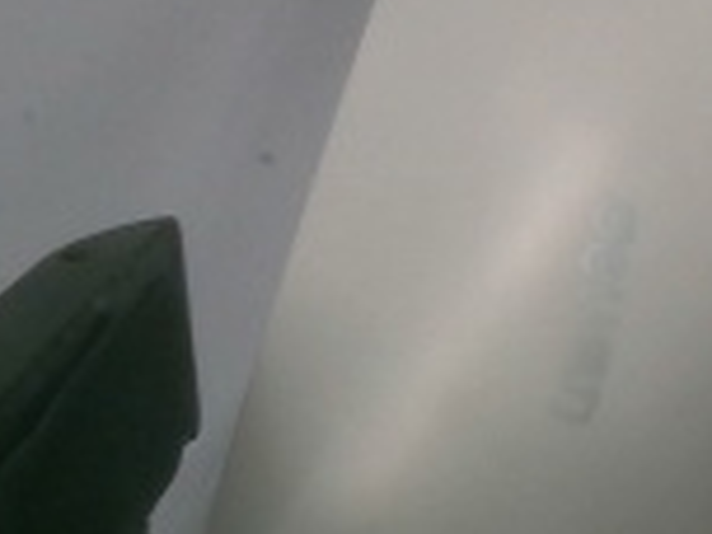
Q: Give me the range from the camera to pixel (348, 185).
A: Approx. 11.3 cm
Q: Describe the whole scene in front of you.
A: A smooth, pale beige-grey surface with a soft diagonal highlight and faint, unreadable markings fills the right side. To its left is a plain grey surface with a couple of small dark specks. A dark, angular gripper finger reaches in from the lower left, and the whole view is blurry.
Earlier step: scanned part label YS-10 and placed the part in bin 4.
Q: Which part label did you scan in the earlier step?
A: The part label I scanned was YS-10.
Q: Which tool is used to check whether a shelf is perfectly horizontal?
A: A spirit level
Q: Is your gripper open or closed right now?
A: I can't tell, because only one dark finger is visible at the left edge of the view.
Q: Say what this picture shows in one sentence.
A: It is a blurry close-up of a pale, slightly shiny surface with faint markings, next to a grey surface and a dark gripper finger.
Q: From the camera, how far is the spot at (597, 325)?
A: Approx. 10.5 cm
